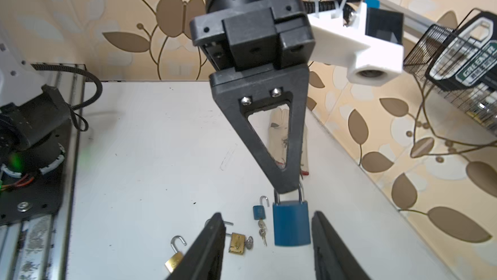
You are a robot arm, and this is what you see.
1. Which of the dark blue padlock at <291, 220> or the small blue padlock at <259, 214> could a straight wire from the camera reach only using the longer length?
The small blue padlock.
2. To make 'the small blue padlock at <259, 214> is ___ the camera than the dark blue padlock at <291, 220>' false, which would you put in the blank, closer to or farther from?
Closer to.
